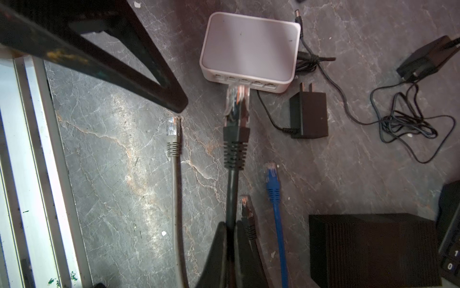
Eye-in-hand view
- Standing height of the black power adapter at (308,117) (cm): 2.6
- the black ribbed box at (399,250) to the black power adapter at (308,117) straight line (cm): 16.9
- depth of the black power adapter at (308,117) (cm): 18.4
